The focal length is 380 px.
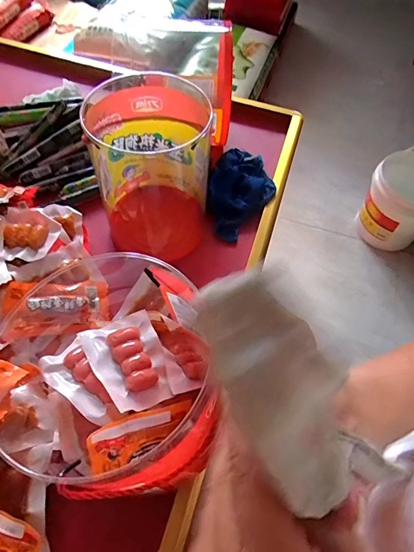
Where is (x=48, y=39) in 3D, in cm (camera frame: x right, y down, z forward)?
(-75.2, -112.4, 180.5)

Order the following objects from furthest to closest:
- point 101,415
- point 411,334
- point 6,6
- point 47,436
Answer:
point 6,6 > point 411,334 > point 47,436 > point 101,415

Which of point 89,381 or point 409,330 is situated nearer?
point 89,381

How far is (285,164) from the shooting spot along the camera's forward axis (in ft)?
1.906

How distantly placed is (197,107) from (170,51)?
4.279ft

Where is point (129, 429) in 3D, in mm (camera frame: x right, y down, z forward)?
(-66, 130, 322)

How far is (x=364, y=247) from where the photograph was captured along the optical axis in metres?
1.477

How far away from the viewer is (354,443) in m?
0.167

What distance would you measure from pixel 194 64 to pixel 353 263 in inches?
40.88

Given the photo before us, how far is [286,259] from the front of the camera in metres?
1.356

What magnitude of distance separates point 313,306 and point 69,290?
3.284ft

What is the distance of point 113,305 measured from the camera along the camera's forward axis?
45.3cm

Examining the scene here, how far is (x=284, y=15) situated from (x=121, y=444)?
222.3cm

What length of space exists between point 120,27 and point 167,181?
1.421m

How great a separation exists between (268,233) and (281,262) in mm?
835

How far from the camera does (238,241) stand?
21.31 inches

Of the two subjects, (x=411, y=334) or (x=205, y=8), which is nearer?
(x=411, y=334)

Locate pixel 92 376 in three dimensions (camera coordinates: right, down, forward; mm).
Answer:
(-101, 88, 333)

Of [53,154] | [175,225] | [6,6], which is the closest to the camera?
[175,225]

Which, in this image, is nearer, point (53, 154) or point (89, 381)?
point (89, 381)

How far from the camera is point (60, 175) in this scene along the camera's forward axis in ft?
1.871

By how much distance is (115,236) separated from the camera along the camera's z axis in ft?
1.702

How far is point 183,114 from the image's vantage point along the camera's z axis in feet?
1.510
